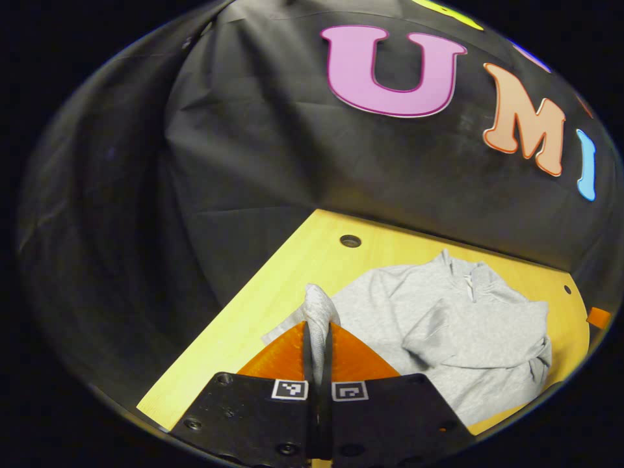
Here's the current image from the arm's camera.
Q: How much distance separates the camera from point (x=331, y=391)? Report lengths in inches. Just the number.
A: 2.4
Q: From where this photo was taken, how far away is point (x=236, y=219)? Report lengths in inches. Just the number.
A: 23.9
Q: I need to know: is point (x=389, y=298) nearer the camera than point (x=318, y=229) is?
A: yes
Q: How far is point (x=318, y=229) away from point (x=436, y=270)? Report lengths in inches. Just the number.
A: 12.3
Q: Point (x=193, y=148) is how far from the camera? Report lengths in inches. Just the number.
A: 18.8
